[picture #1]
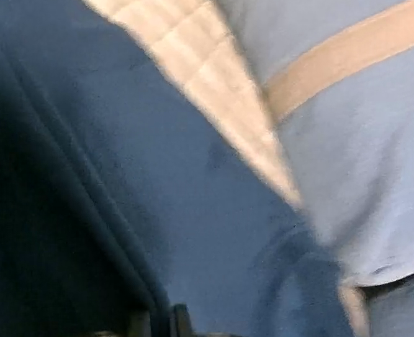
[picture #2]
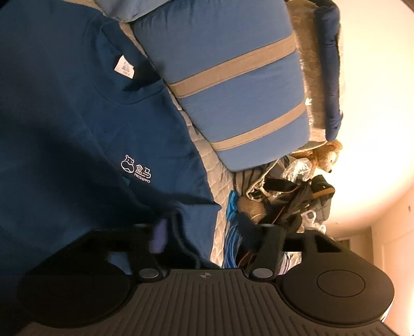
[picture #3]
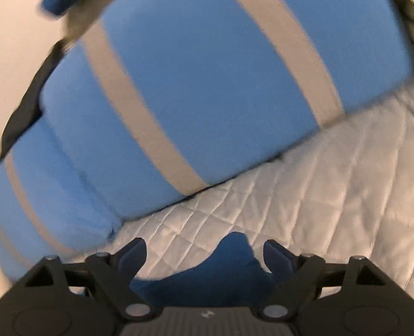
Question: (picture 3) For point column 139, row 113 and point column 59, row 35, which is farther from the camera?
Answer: point column 59, row 35

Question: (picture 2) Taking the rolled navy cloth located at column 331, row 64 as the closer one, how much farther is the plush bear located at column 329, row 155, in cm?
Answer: 47.6 cm

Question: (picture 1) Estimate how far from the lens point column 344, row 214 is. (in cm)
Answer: 36.9 cm

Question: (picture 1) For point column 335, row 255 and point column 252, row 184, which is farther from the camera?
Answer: point column 335, row 255

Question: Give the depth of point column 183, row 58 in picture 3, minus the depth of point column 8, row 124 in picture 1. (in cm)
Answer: 4.9 cm

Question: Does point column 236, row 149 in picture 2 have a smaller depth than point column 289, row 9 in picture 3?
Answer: no

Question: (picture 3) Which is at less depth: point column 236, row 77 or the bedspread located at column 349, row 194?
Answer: the bedspread located at column 349, row 194

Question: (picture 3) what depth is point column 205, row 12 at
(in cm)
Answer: 22.7 cm

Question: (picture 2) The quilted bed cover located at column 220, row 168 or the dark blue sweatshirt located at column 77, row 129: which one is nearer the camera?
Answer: the dark blue sweatshirt

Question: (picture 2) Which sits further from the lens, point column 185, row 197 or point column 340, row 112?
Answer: point column 340, row 112

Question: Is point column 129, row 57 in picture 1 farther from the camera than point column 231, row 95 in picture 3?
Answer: yes

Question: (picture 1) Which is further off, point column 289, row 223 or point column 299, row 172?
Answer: point column 299, row 172

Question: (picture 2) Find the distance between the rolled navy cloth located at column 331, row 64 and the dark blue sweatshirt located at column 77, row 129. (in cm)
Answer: 59.8 cm

